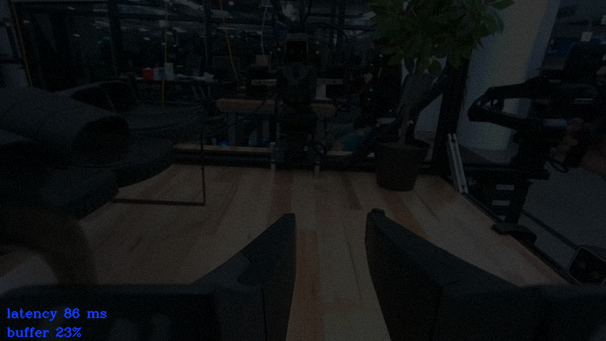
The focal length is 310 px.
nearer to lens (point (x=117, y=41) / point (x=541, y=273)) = point (x=541, y=273)
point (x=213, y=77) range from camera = 4.25 meters
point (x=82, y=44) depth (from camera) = 4.26 meters
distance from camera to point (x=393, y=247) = 0.08 meters
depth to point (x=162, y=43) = 4.24 meters
